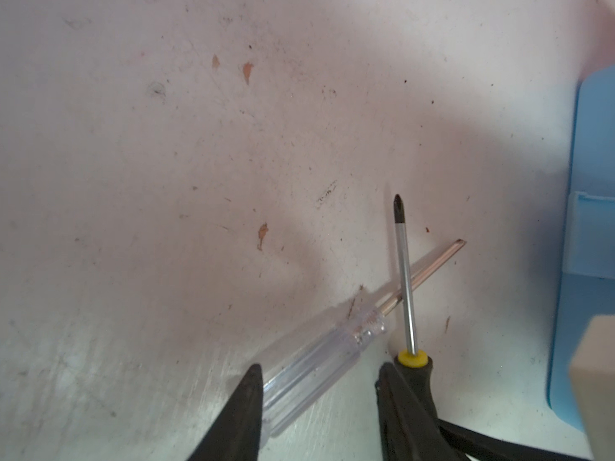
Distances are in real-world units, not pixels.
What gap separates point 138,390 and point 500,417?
0.712 ft

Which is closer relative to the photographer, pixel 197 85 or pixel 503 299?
pixel 197 85

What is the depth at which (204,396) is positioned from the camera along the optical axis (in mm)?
116

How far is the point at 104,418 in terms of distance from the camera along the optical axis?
10.4 cm

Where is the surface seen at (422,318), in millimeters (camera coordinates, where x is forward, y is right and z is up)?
(156, 65, -46)

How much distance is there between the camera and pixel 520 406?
194 mm

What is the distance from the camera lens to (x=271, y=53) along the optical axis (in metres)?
0.12

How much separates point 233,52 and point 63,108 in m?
0.06

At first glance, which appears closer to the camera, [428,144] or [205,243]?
[205,243]

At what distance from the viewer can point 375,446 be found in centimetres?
14.8

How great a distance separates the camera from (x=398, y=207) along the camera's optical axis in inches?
5.67

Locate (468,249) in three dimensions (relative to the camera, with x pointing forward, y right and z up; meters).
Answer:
(0.168, 0.099, -0.011)

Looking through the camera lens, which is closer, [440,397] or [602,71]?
[440,397]

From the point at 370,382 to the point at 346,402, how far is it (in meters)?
0.02

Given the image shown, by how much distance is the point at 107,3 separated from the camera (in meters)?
0.10

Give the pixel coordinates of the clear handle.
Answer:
[318, 354]

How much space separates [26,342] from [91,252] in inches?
1.22

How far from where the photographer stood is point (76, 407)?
100 millimetres
